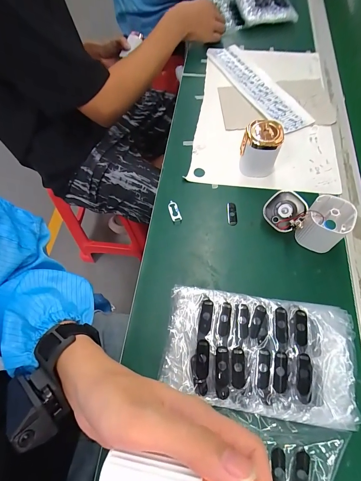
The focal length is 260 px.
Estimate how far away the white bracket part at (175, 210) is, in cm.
42.1
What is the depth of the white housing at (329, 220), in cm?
36.6
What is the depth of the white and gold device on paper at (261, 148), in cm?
42.6
